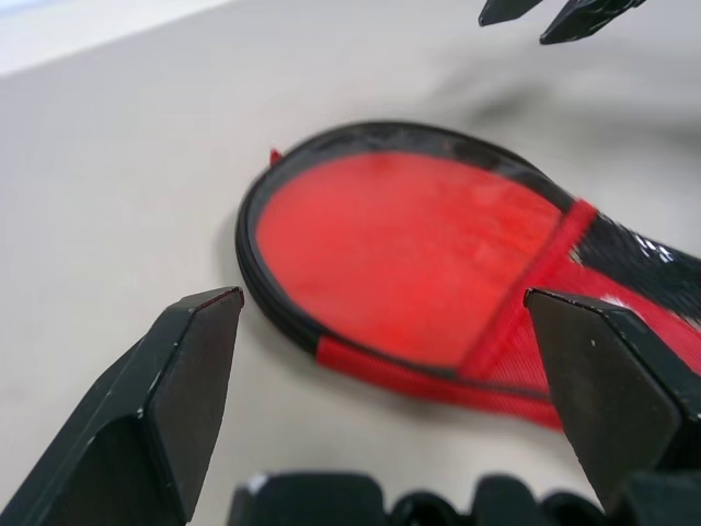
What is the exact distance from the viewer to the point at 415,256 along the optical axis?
8.96 inches

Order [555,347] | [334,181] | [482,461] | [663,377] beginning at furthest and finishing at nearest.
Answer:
[334,181] > [482,461] > [555,347] > [663,377]

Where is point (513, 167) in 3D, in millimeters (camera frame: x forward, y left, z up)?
(268, -100, 64)

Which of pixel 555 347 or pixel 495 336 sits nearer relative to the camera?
pixel 555 347

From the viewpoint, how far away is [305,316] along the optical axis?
19.3 centimetres

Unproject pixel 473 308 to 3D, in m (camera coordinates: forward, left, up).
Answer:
(0.203, -0.057, -0.019)

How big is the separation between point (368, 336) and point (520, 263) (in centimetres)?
8.9

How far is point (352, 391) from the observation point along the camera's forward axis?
0.626 ft

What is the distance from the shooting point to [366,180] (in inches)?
10.81

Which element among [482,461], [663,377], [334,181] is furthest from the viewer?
[334,181]

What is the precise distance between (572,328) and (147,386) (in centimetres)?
7.6

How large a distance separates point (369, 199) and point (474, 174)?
0.069 metres

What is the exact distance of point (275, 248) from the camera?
0.228 meters

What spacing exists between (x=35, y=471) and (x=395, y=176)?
9.74 inches

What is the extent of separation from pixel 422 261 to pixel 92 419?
0.602 ft

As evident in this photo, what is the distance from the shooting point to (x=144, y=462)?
0.061m

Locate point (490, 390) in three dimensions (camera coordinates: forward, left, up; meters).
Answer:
(0.162, -0.052, -0.046)

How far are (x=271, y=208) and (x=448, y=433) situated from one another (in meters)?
0.153

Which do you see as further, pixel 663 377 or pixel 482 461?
pixel 482 461

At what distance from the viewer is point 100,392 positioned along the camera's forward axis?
62mm

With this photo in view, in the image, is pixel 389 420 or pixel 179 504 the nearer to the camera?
pixel 179 504

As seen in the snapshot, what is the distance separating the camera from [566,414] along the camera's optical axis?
0.084 meters

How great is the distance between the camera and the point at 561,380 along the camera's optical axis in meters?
0.087
